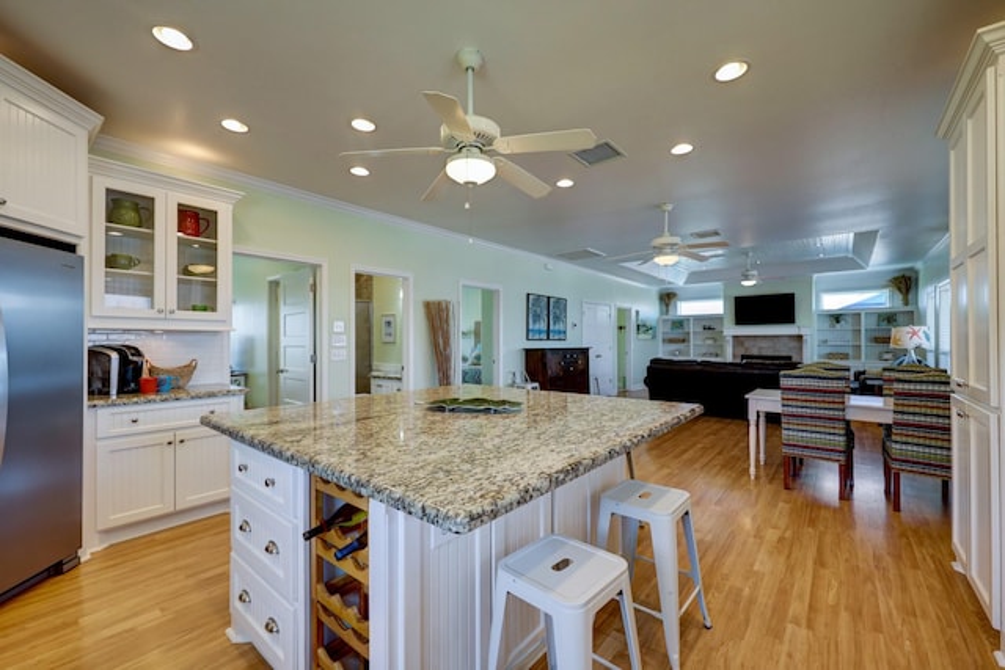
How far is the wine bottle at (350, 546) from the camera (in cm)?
122.5
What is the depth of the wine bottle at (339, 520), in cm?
135.7
